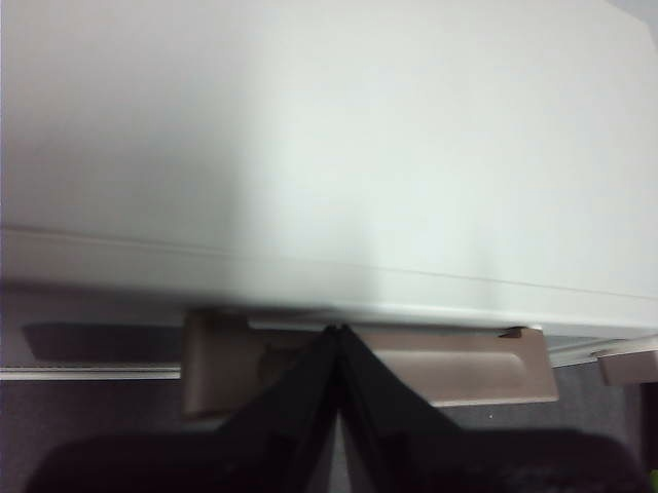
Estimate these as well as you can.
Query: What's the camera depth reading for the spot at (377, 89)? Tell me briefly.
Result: Somewhere near 162 mm.
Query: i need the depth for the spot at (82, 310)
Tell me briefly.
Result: 121 mm from the camera.
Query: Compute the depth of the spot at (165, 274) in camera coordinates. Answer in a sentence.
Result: It's roughly 112 mm from the lens.
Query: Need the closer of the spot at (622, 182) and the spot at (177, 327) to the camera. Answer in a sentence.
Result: That's the spot at (177, 327).
